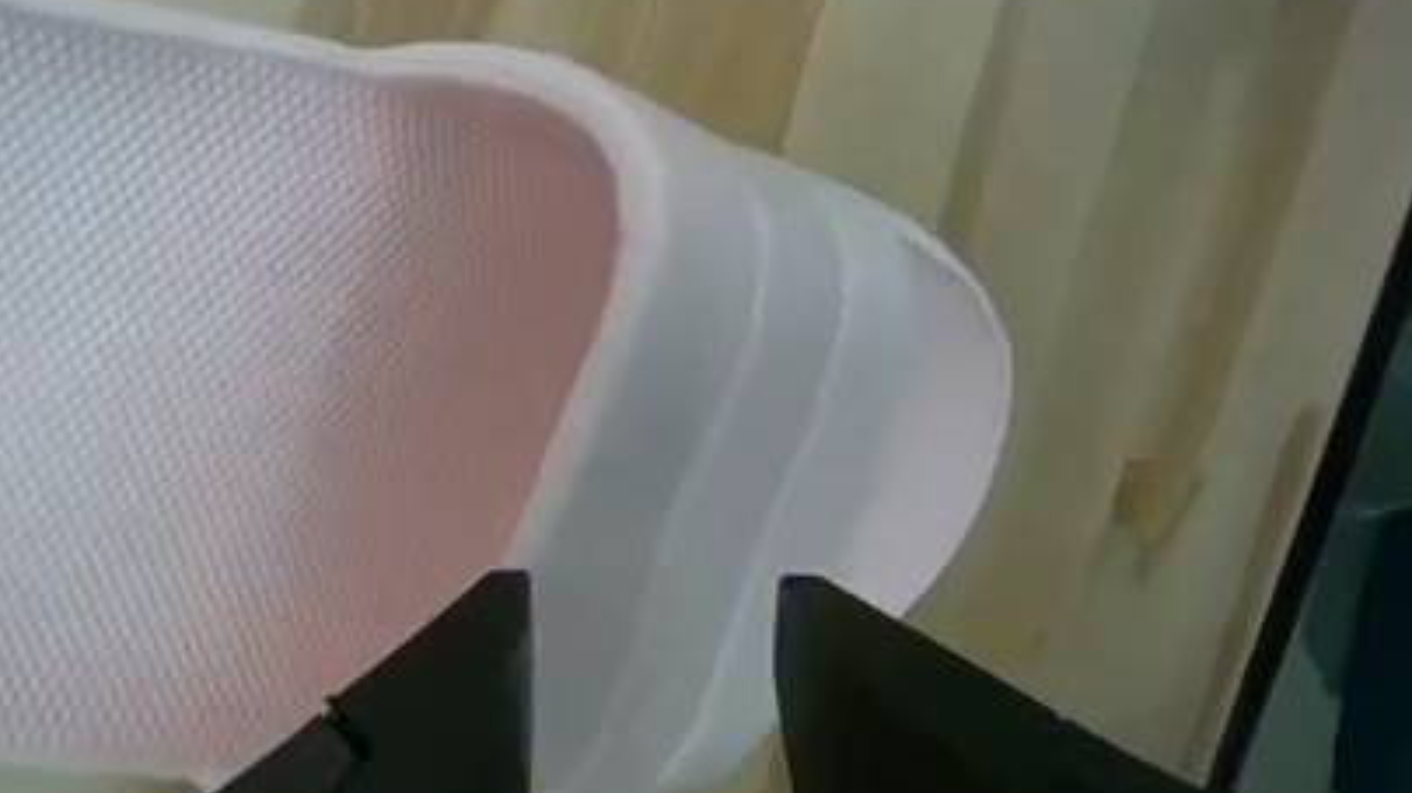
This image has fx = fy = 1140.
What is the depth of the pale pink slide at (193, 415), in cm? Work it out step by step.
Physical size ~ 9.5 cm
Opposite edges: (165, 775), (224, 26)
Size in the image = sqrt((224 - 165)**2 + (775 - 26)**2) = 751 px
Distance from the camera = focal length * physical size / size in the image = 1140 * 9.5 / 751 = 14.4 cm
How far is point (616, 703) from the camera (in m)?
0.137
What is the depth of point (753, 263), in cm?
13.0
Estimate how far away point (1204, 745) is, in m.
0.335
